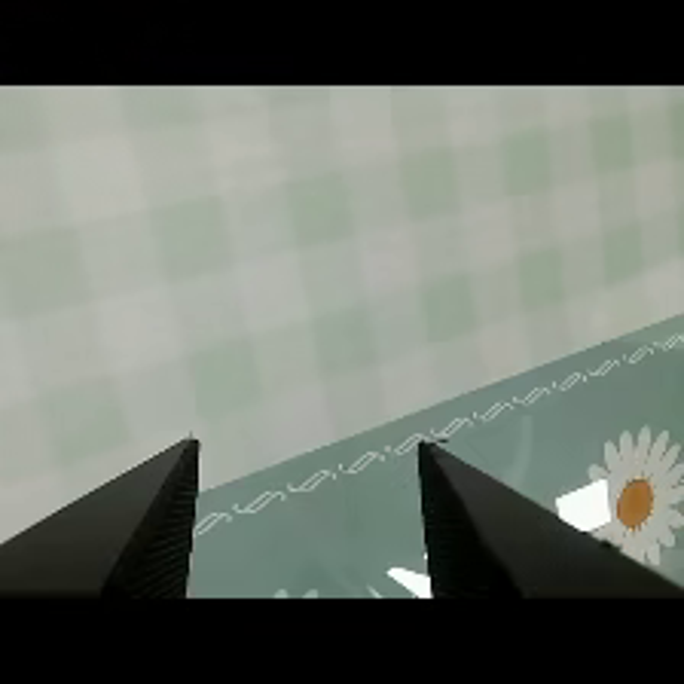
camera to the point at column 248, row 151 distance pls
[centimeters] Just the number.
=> 40
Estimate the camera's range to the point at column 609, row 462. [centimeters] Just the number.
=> 55
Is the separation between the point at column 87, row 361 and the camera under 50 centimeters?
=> Yes
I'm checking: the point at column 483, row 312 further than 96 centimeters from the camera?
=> No
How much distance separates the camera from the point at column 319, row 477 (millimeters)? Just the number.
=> 445
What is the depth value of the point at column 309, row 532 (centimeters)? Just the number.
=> 45
